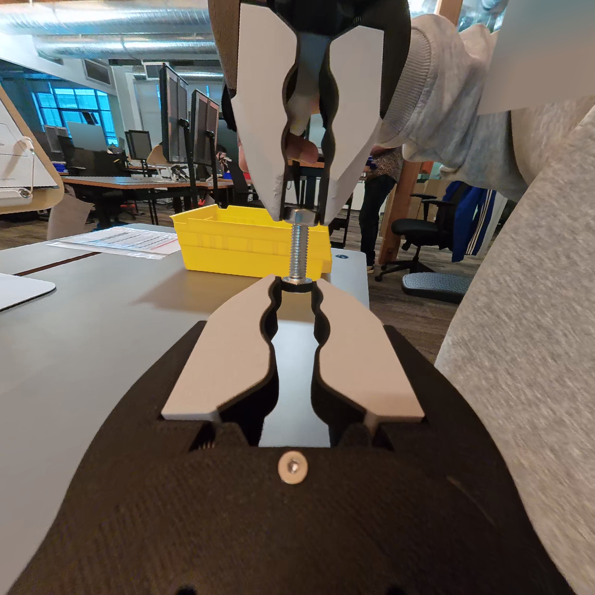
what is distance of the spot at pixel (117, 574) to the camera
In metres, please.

0.038 m

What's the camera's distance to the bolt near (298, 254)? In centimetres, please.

13.0 cm

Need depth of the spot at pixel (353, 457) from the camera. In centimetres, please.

5.2 cm

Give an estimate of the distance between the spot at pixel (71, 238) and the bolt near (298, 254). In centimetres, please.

76.2 cm

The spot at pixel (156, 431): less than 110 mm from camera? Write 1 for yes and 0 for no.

1

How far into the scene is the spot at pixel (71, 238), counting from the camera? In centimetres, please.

62.4 cm

